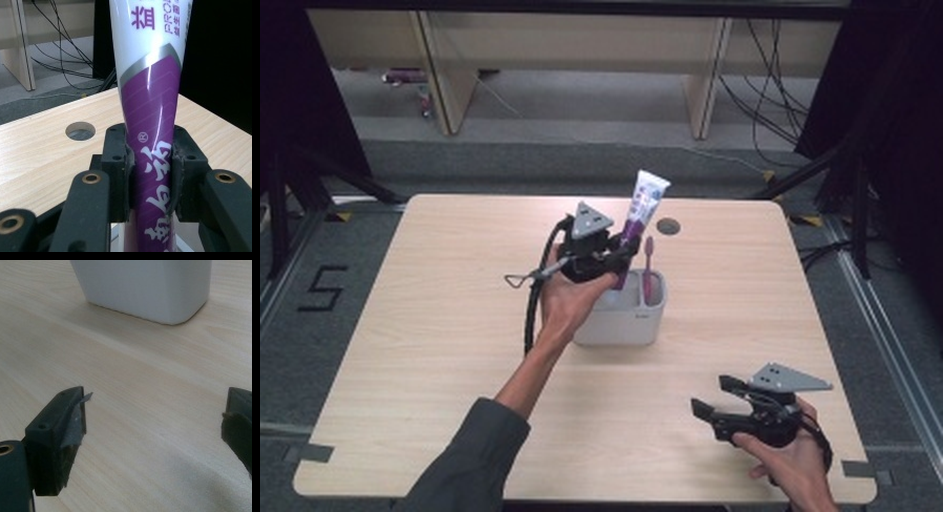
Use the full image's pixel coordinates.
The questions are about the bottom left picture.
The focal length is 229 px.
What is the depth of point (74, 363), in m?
0.218
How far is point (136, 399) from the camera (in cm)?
17.7
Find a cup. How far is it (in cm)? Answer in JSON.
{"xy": [146, 286], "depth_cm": 20.5}
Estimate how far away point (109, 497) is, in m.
0.135
